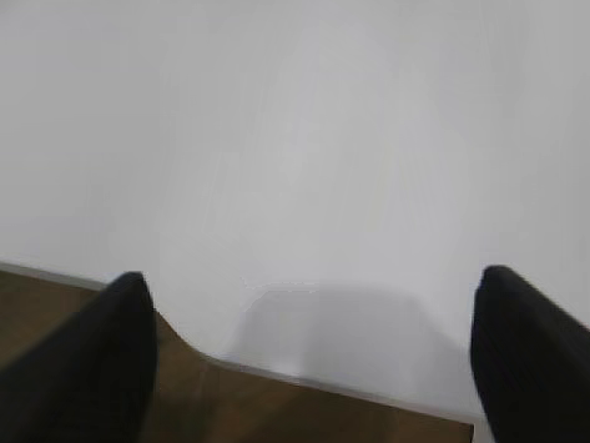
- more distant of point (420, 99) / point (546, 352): point (420, 99)
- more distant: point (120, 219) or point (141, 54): point (141, 54)
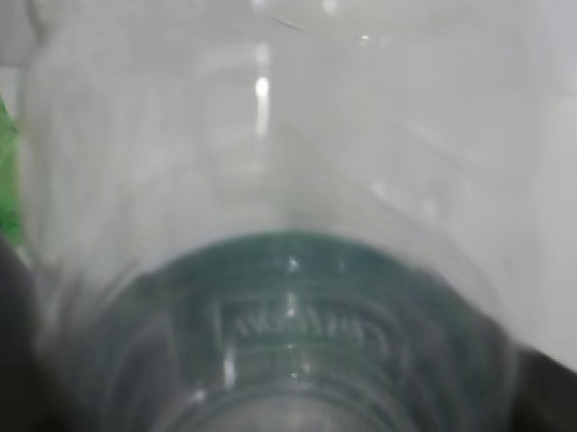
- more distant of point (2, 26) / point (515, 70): point (2, 26)
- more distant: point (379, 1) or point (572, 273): point (379, 1)
